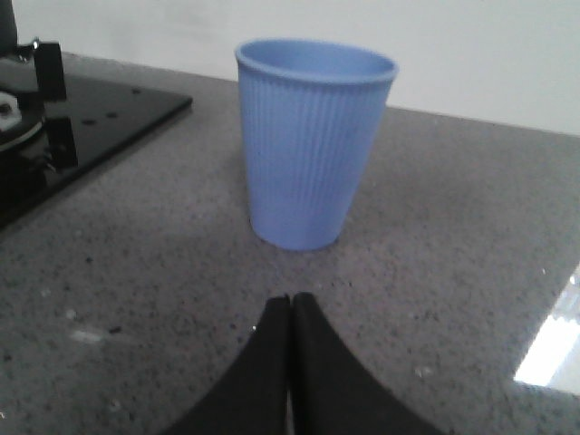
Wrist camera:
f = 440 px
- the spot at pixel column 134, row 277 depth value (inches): 8.7
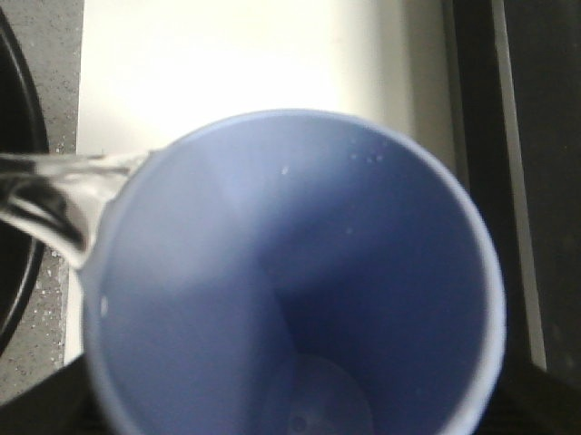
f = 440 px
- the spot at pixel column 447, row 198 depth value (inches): 3.2
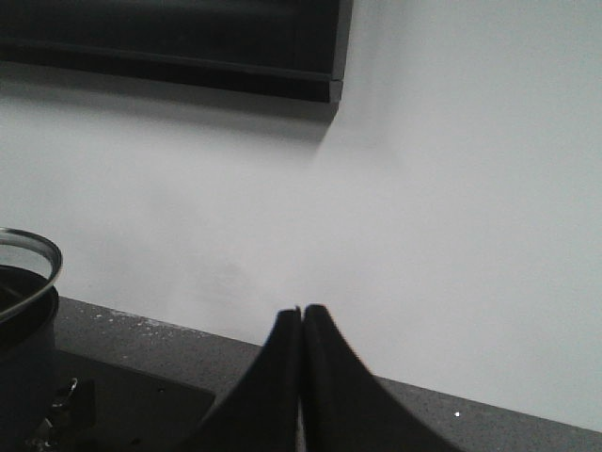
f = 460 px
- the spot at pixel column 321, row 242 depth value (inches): 19.7
